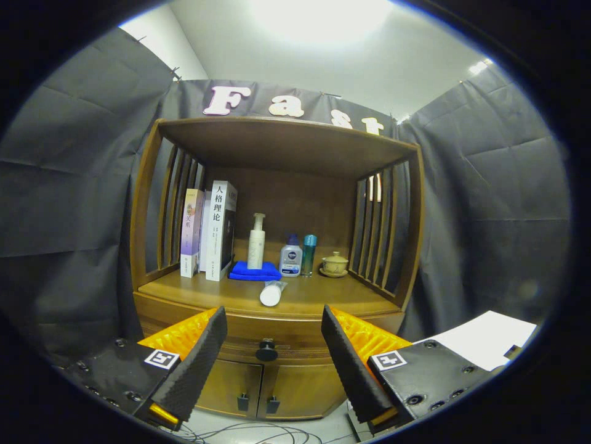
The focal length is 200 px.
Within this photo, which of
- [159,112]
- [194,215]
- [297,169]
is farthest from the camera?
[159,112]

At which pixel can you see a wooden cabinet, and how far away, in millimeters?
(275,308), 326 millimeters

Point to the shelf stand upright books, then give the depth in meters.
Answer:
(214, 233), 0.425 meters

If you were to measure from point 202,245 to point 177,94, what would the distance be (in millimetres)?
1199

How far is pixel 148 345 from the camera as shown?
6.4 cm

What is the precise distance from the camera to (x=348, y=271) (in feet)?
2.121

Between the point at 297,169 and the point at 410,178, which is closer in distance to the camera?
the point at 410,178

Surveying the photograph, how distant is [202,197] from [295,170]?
12.35 inches

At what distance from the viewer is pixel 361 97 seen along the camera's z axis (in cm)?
147.6

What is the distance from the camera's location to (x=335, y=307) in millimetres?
351

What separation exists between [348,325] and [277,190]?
58.5 centimetres

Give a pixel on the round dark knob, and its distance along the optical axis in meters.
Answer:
(267, 350), 0.240 meters

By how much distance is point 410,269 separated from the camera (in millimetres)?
336

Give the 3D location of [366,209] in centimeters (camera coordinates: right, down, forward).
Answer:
(21.5, -4.3, 58.3)

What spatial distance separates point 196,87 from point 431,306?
2.068 meters

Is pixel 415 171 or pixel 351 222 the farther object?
pixel 351 222

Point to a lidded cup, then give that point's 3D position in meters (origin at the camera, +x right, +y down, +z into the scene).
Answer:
(335, 264), at (0.119, 0.144, 0.576)

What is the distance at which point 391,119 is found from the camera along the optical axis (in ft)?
4.732

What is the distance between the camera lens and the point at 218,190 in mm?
433

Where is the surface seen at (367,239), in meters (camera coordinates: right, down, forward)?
(0.216, 0.058, 0.572)

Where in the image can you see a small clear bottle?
[290,255]

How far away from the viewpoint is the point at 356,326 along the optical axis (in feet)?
0.354

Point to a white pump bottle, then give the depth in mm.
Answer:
(256, 241), 533 mm
